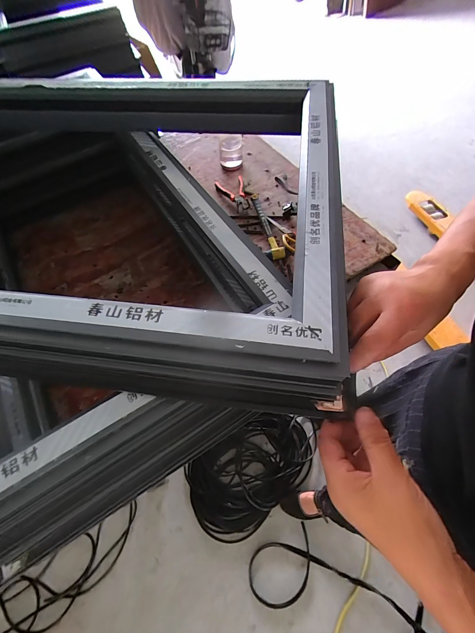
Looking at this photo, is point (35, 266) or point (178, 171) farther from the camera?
point (35, 266)

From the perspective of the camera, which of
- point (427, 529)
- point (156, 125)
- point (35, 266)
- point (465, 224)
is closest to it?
point (427, 529)

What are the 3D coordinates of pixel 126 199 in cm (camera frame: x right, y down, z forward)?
(-37.9, -40.1, 95.9)

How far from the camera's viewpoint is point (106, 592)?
101.8cm

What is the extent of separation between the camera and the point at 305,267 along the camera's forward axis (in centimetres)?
27.4

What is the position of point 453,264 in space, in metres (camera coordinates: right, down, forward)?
(0.221, -0.053, 0.287)

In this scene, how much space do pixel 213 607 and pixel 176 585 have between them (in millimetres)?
151

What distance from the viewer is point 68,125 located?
60.2 cm

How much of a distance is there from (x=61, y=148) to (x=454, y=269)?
928mm

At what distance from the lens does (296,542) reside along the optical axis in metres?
1.07

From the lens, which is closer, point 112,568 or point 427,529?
point 427,529

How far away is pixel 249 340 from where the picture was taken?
9.36 inches

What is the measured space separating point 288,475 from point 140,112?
1.25 metres

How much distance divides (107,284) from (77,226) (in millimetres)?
294

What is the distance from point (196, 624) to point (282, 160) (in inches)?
66.19

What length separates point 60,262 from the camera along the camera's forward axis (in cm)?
81.1

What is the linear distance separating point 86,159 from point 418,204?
1.88m

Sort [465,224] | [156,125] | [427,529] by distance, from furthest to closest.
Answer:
[156,125]
[465,224]
[427,529]

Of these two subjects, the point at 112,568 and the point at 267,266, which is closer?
the point at 267,266

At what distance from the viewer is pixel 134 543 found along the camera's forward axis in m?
1.08

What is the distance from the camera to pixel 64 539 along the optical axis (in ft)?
1.21

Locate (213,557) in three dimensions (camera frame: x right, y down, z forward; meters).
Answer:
(-0.090, 0.914, 1.061)

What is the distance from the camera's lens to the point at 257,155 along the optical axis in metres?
1.03
